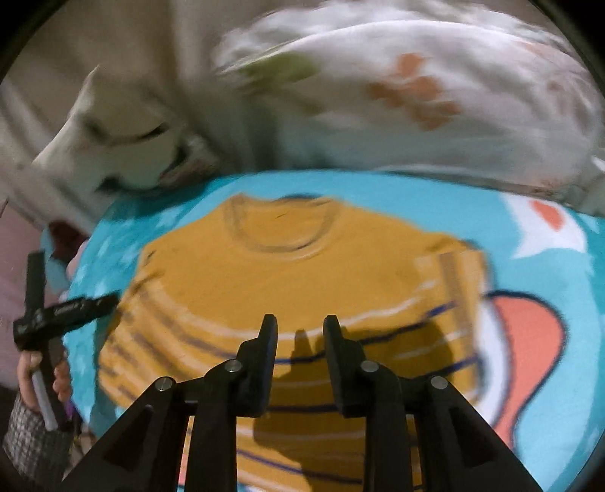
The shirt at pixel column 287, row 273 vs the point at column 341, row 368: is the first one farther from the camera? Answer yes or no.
yes
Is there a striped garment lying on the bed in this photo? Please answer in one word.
Yes
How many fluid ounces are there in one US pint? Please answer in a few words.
16 US fluid ounces
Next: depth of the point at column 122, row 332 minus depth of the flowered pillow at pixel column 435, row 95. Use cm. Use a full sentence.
The depth of the point at column 122, row 332 exceeds that of the flowered pillow at pixel column 435, row 95 by 8.9 cm.
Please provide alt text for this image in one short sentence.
A yellow striped top lies on a blue patterned sheet in front of a black gripper.
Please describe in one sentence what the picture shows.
The picture shows a mustard-yellow top with stripes spread out on a bright blue patterned sheet, with pillows behind it, black gripper jaws in the foreground, and a hand holding a black device at the left.
